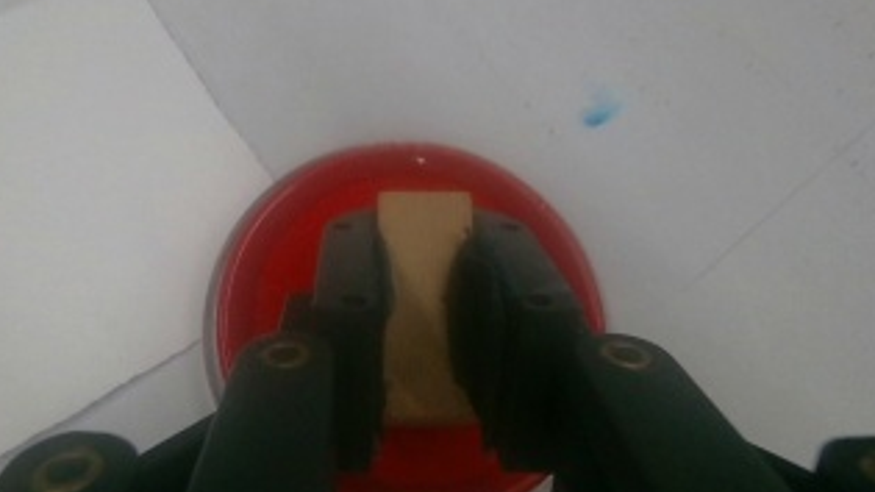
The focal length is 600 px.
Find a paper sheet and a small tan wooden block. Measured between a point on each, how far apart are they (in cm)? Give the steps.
Paper sheet: pixel (26, 179), depth ≈ 13.7 cm
Small tan wooden block: pixel (423, 218), depth ≈ 10.1 cm
Difference in the image plane ≈ 8.8 cm
Depth difference = 13.7 − 10.1 = 3.6 cm
Total distance = √(difference in the image plane² + depth difference²) = √(8.8² + 3.6²) = 9.5 cm
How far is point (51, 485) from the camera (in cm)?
5.8
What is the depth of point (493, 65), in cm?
15.9
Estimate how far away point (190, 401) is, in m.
0.122
